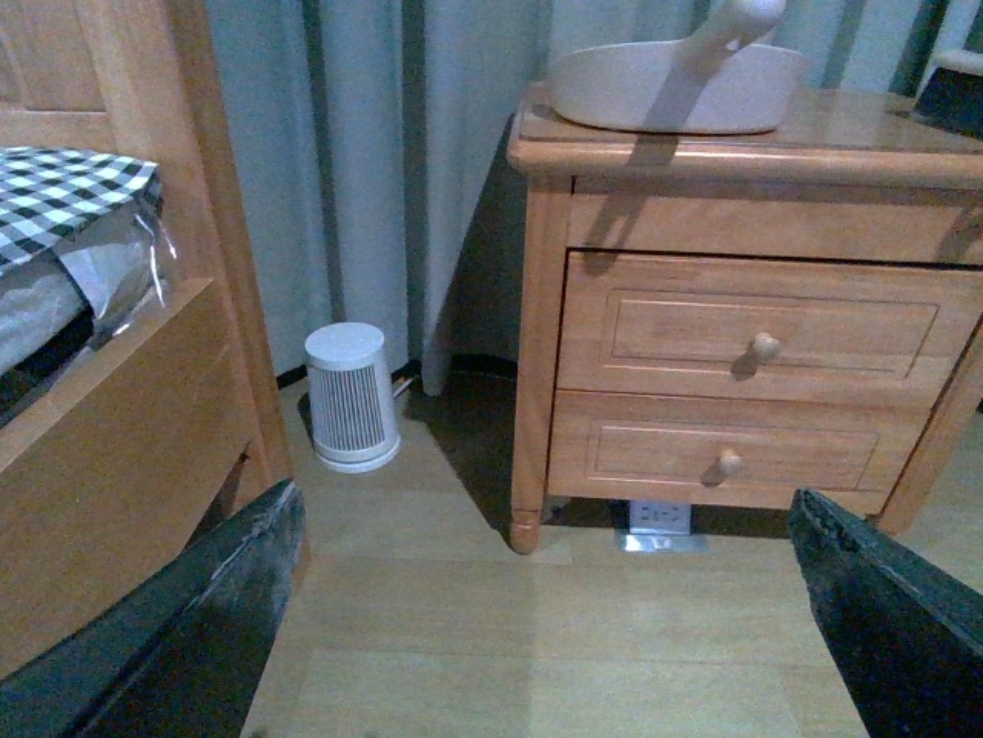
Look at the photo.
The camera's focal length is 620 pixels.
Exceeds 3 inches in width: the small white ribbed appliance? Yes or no?

yes

Work out how far the small white ribbed appliance is from the camera's viewpoint.

33.9 inches

How long is the small white ribbed appliance?

8.5 inches

